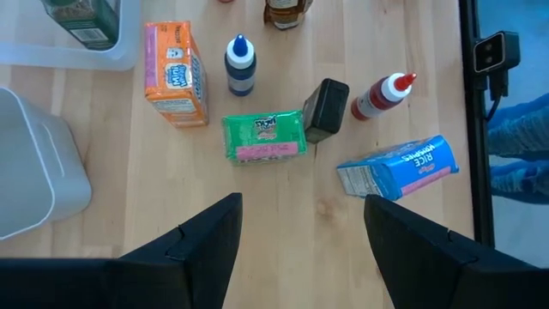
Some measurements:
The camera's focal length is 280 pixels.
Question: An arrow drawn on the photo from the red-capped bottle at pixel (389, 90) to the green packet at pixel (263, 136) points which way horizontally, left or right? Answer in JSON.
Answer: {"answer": "left"}

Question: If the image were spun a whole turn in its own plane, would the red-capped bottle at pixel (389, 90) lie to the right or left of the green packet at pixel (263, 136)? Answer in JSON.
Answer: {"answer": "right"}

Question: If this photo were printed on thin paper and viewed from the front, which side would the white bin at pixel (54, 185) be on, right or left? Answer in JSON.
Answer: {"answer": "left"}

